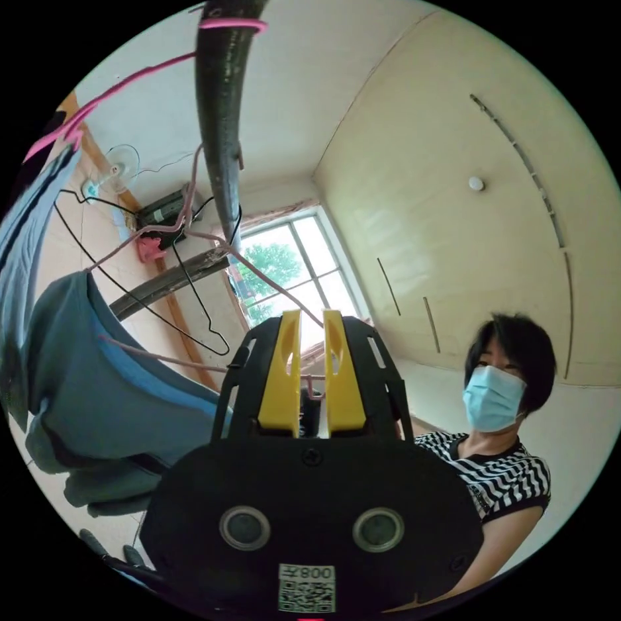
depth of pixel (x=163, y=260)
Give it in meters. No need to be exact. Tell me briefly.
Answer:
The estimated depth of pixel (x=163, y=260) from the camera is 2.34m.
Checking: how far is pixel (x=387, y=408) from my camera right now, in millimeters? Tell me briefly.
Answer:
The camera sees pixel (x=387, y=408) at a depth of 64mm.
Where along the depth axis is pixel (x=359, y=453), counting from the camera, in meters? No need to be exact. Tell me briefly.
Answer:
In camera coordinates, pixel (x=359, y=453) has a depth of 0.05m.
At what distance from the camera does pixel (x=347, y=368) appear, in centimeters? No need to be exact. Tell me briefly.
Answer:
In this image, the depth of pixel (x=347, y=368) is roughly 8cm.
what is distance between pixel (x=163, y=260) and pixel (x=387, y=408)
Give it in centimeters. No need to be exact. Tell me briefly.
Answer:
Pixel (x=163, y=260) and pixel (x=387, y=408) sit about 338cm from each other.
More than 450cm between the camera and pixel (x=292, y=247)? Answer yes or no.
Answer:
no
